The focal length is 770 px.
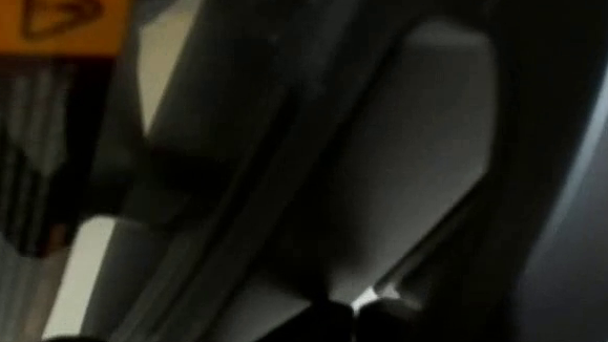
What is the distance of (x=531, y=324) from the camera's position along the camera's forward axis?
0.113 meters

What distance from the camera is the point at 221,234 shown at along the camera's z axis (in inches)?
5.51

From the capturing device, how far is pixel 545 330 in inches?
4.53

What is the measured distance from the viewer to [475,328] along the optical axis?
112mm
